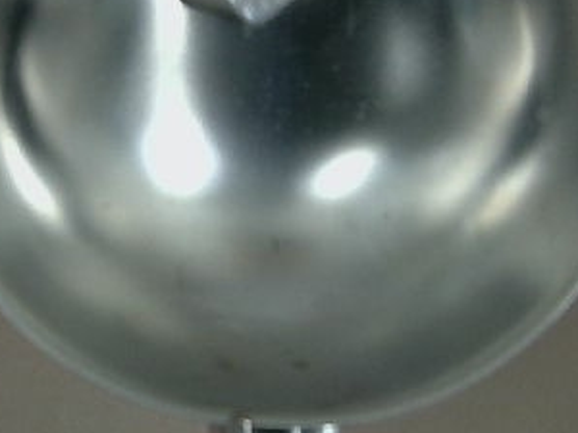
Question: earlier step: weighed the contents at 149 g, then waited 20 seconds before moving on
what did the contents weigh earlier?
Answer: they weighed 149 g.

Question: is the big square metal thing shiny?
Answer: it's shiny, but round, not square

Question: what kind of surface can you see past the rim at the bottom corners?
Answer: it's a plain brownish-grey surface.

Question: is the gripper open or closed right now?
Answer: can't tell from this view

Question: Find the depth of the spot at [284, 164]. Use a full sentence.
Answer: In this image, the depth of the spot at [284, 164] is roughly 149 millimeters.

